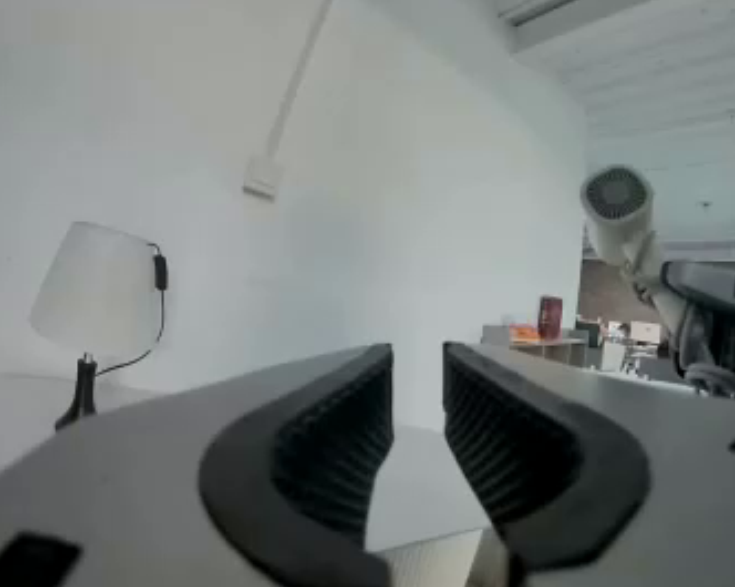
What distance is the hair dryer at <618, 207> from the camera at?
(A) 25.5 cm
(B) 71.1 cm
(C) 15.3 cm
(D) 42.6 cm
(A) 25.5 cm

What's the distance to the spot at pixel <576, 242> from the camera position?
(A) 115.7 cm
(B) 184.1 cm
(B) 184.1 cm

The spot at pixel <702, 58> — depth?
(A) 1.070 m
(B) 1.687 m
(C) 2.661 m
(A) 1.070 m

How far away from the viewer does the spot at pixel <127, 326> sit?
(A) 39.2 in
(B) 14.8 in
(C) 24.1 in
(C) 24.1 in

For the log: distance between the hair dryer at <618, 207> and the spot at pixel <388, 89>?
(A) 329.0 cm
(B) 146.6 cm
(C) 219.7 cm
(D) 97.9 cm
(D) 97.9 cm

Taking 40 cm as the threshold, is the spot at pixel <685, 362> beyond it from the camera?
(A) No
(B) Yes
(A) No

